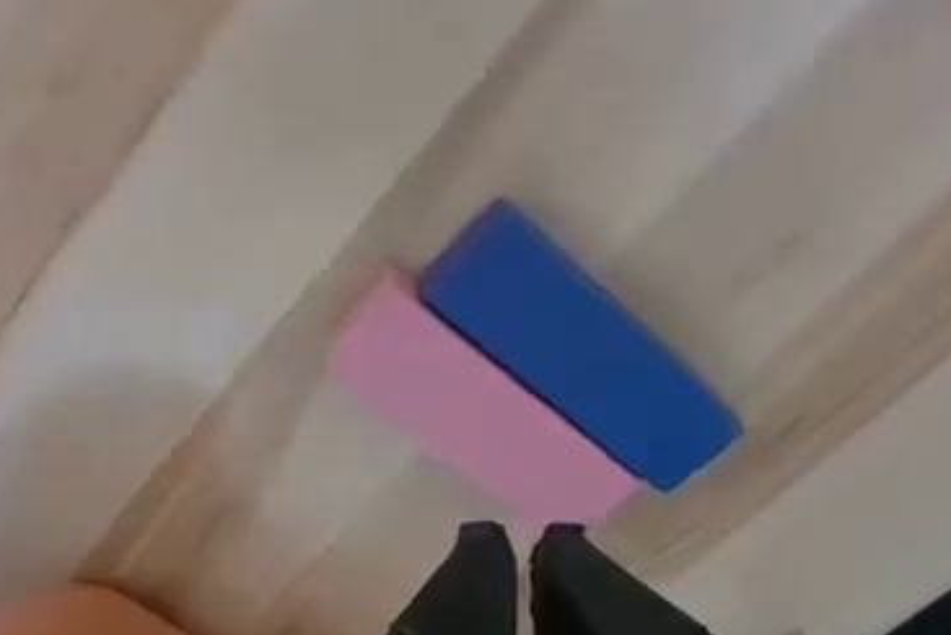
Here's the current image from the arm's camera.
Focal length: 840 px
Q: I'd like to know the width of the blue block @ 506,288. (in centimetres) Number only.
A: 2.5
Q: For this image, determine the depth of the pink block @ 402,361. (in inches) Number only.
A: 7.1
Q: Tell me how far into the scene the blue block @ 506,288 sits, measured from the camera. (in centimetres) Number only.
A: 17.3
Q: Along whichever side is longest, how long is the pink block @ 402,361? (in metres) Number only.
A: 0.075
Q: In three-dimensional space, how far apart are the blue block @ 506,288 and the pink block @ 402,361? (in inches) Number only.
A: 1.1
